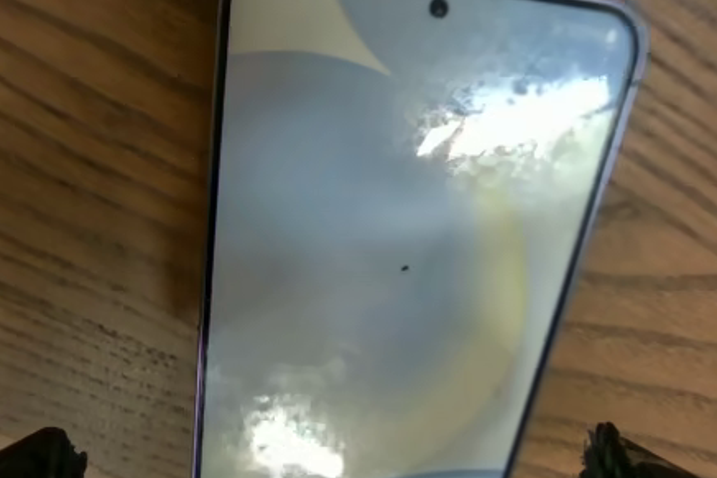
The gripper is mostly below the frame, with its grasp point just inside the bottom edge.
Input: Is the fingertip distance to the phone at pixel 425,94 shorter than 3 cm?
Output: no
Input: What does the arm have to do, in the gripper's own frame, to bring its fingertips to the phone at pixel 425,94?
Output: right: 1.7 cm, up: 5.8 cm, forward: 3.0 cm
